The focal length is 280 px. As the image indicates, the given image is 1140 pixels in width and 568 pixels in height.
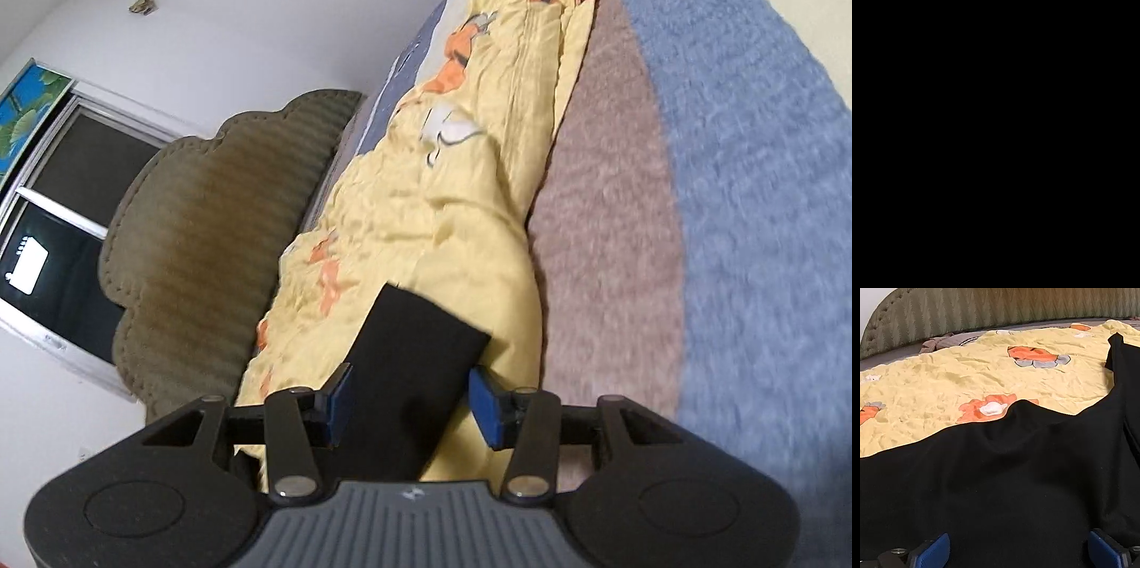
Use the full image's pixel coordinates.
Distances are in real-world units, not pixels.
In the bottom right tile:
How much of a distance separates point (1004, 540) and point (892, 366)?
0.602m

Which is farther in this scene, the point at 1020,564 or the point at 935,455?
the point at 935,455

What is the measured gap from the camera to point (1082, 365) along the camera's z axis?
464 millimetres

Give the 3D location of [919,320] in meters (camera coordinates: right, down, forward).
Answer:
(-0.395, -0.534, 1.255)

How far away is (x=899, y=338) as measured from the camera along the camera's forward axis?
124.6 cm

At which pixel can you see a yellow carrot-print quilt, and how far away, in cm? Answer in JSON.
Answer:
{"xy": [903, 389], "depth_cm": 45.1}

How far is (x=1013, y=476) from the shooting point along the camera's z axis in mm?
186

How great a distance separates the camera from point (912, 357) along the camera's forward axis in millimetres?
719

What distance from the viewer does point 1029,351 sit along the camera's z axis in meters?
0.588

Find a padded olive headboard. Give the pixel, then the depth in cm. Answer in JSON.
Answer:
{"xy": [1011, 289], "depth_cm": 138.4}

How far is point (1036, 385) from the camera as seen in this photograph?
39.2cm

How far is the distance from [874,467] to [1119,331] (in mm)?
934

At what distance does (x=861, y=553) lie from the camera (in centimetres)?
13.4

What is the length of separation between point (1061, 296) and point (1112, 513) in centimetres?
163.9

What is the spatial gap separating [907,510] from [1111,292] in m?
1.967

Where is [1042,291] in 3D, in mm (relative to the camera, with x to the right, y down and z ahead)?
(229, -796, 1459)

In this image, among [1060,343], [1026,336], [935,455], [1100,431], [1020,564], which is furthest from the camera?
[1026,336]

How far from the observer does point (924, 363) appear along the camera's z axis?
589mm
